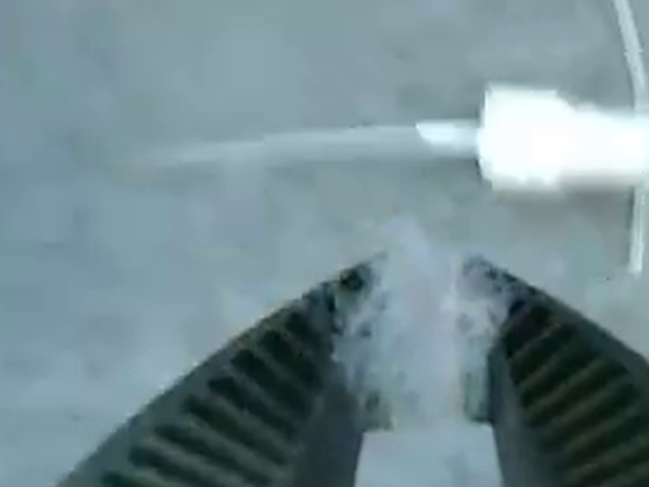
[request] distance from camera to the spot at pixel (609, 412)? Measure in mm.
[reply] about 105 mm
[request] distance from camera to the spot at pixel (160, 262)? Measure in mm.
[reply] about 291 mm
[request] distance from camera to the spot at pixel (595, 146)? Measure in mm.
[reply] about 235 mm
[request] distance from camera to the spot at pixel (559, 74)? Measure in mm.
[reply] about 253 mm
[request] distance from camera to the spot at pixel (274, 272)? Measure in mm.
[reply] about 281 mm
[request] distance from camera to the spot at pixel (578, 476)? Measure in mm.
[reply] about 98 mm
